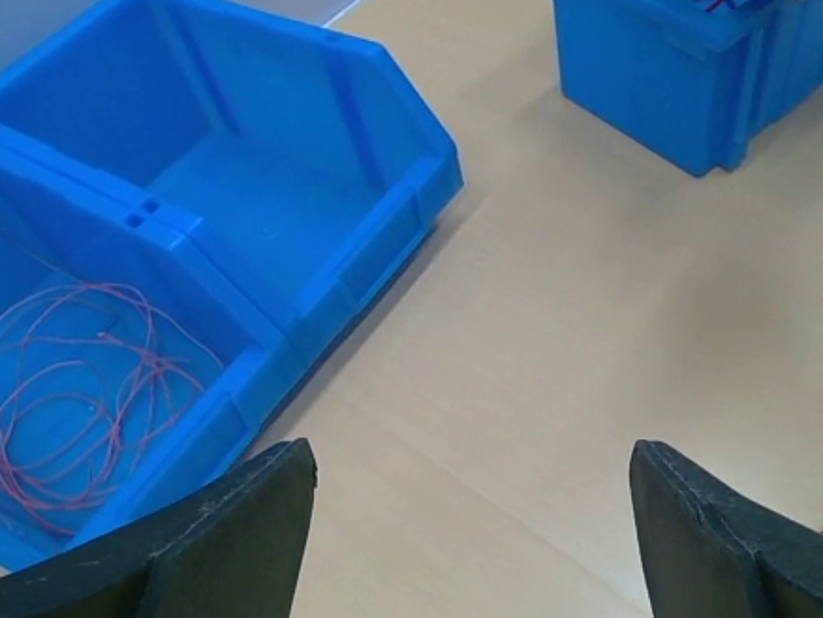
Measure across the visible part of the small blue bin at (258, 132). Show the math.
True size ~ 25.1 cm
Opposite edges: (78, 19), (403, 263)
Size in pixels = sqrt((403 - 78)**2 + (263 - 19)**2) = 406 px
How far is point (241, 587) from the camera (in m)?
0.108
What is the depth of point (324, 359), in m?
0.424
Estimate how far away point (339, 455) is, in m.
0.389
